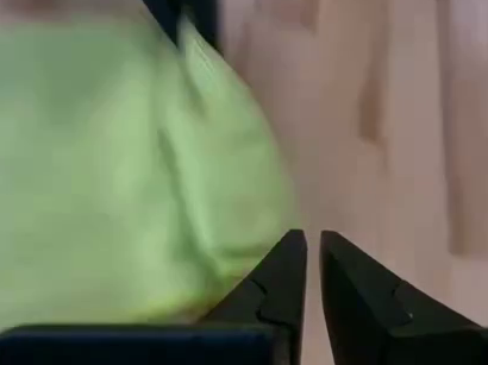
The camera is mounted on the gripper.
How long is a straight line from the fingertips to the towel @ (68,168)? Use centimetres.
10.3 cm

